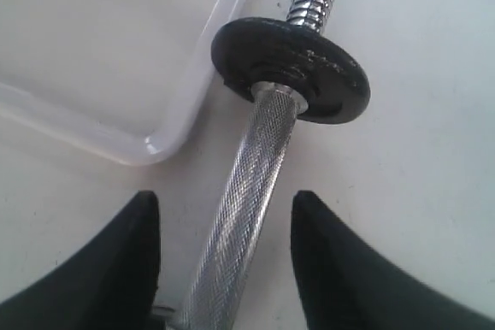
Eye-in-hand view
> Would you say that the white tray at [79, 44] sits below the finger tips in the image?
No.
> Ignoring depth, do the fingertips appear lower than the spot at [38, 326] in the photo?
No.
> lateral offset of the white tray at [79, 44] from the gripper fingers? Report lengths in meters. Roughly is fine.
Close to 0.10 meters to the left.
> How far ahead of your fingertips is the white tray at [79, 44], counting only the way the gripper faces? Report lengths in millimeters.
About 179 millimeters.
